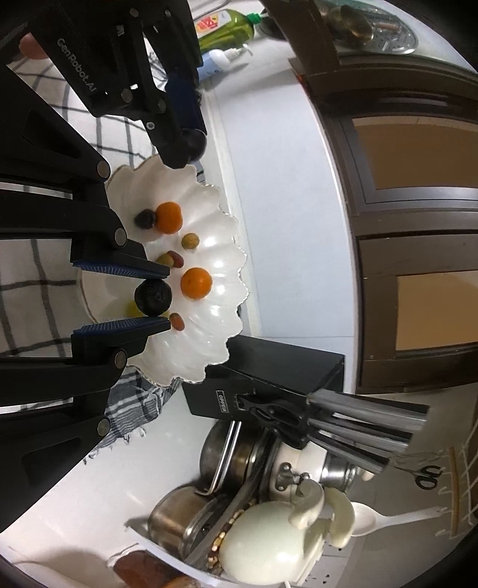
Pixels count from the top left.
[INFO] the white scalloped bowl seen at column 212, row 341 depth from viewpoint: 0.332 metres
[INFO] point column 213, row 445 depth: 0.354 metres
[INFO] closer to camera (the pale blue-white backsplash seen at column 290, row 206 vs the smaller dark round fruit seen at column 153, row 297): The smaller dark round fruit
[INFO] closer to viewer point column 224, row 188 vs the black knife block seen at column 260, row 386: The black knife block seen at column 260, row 386
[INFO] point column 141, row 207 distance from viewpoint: 0.270 metres
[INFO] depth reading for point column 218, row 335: 0.343 metres
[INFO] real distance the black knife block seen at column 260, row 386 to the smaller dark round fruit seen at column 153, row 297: 0.208 metres
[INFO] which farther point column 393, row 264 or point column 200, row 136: Point column 393, row 264
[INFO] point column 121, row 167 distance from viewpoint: 0.176 metres
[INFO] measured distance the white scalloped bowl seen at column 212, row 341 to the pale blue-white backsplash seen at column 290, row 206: 0.265 metres
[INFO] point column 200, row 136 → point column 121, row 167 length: 0.099 metres
